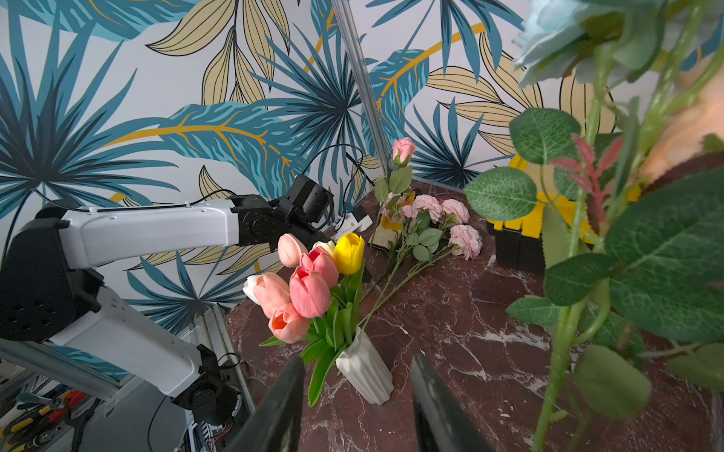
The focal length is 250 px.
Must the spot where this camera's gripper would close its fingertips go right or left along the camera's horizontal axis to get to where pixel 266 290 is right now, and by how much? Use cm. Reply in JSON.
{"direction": "left", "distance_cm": 9.6}

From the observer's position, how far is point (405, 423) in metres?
0.412

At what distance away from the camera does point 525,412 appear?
37.2cm

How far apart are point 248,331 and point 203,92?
55.1cm

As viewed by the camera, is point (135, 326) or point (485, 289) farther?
point (485, 289)

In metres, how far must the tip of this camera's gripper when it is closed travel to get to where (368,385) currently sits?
0.344

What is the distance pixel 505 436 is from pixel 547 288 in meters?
0.374

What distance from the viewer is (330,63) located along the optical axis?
0.750 metres

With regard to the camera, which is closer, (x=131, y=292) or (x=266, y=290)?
(x=266, y=290)

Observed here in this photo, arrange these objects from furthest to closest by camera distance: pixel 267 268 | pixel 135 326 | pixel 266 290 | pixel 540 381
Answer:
pixel 267 268 → pixel 540 381 → pixel 135 326 → pixel 266 290

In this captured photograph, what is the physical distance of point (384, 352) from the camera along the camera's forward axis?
502 millimetres

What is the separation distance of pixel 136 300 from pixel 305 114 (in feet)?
2.090

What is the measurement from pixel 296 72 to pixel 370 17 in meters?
0.238

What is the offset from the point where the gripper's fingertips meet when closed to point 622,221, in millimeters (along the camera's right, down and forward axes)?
(113, -51, 13)

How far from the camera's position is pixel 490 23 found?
49.2 cm

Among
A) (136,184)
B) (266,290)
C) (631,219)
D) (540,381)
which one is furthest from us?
(136,184)

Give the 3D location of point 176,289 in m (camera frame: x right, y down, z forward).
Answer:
(-0.488, 0.171, 0.690)

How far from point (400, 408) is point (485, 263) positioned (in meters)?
0.327

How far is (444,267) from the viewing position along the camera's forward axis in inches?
23.29

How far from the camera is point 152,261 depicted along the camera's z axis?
0.635 m

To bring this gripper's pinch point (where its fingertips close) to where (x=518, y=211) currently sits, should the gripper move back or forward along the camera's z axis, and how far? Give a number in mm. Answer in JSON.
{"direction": "forward", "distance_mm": 53}

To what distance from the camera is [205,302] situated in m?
0.753

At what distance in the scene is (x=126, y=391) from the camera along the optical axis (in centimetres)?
64.3

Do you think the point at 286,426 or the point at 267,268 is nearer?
the point at 286,426

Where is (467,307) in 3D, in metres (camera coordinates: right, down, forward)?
(0.224, 0.159, 0.508)

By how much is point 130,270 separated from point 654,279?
844mm

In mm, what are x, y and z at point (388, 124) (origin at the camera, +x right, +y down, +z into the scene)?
(110, -315, 872)
